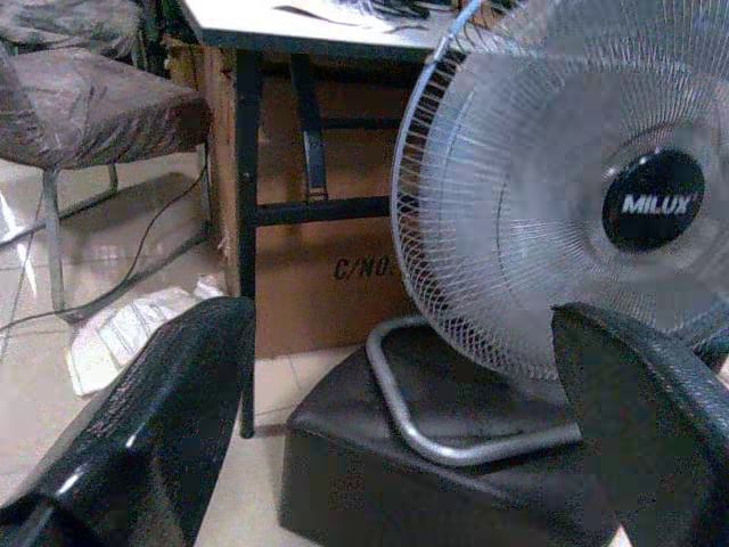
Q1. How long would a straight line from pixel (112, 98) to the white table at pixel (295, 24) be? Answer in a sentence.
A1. Going straight from pixel (112, 98) to the white table at pixel (295, 24) covers 66.1 cm.

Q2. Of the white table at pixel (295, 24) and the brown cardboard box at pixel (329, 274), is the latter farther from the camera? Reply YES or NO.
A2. YES

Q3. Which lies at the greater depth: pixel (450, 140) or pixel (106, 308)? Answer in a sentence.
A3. In this photo, of pixel (450, 140) and pixel (106, 308), the more distant one is pixel (106, 308).

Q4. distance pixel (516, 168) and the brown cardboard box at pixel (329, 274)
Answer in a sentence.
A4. Measured in 3D, the distance from pixel (516, 168) to the brown cardboard box at pixel (329, 274) is 51.8 cm.

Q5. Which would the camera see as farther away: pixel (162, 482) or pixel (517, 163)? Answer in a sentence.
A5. Seen from the camera, of pixel (162, 482) and pixel (517, 163) the further one is pixel (517, 163).

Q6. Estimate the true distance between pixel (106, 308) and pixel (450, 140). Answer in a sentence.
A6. Pixel (106, 308) and pixel (450, 140) are 91.7 cm apart.

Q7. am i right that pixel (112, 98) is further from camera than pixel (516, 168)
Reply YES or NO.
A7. YES

